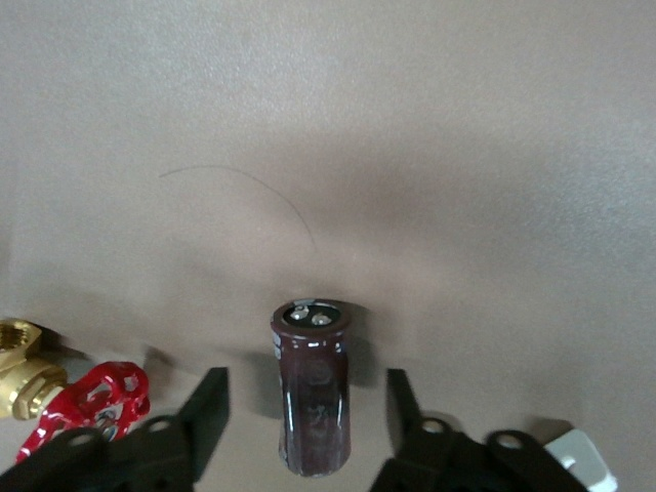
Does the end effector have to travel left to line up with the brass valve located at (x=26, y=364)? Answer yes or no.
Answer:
Yes.
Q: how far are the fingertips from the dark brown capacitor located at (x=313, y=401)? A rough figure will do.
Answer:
Measured at the fingertips, my distance to the dark brown capacitor located at (x=313, y=401) is 3 cm.
